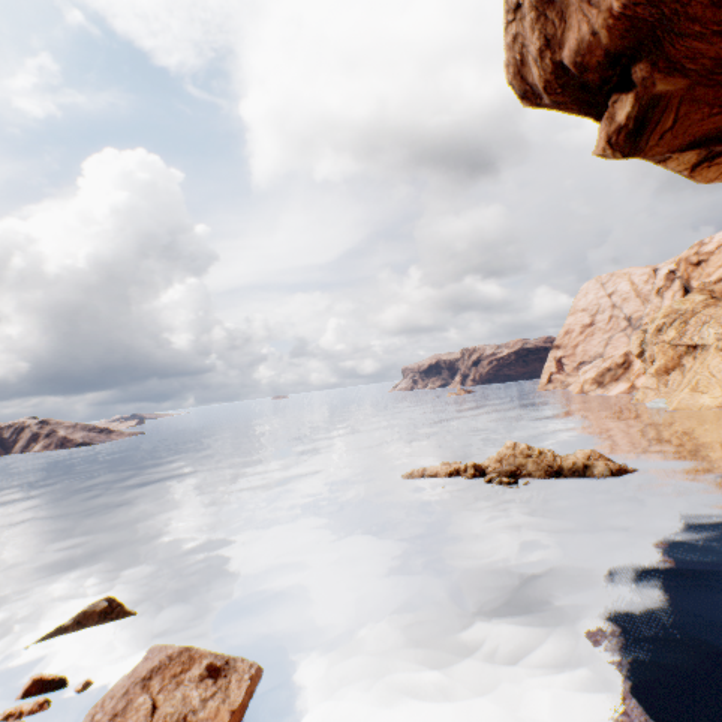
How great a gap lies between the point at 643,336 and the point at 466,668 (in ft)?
265

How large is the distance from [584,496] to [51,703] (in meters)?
29.3

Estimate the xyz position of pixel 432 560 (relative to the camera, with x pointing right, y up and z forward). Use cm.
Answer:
(337, -973, 2423)

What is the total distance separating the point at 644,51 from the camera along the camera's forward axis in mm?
17687

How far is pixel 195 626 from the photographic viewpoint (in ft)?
65.8

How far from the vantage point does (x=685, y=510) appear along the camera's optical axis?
27332 mm

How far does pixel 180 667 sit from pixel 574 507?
24142 mm

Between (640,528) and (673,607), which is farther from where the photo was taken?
(640,528)

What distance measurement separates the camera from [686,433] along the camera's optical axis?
47.9m

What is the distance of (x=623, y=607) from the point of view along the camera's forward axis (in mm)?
18230

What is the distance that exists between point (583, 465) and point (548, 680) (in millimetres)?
24304

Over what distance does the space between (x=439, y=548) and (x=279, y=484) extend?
24513 mm

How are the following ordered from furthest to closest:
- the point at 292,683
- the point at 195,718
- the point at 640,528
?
the point at 640,528 → the point at 292,683 → the point at 195,718

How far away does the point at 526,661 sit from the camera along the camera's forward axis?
15.7 meters

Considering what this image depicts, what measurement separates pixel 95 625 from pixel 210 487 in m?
28.9

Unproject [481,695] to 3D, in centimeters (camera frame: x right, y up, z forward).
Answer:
(333, -943, 1428)

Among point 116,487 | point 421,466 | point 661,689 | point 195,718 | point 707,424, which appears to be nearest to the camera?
point 195,718

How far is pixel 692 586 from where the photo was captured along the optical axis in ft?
63.0

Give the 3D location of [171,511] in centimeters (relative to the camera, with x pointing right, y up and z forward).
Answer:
(-1651, -1292, 4109)

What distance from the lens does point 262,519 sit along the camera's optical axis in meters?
35.2

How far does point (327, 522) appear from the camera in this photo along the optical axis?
32726 millimetres

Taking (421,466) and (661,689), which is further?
(421,466)

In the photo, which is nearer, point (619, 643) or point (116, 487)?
point (619, 643)
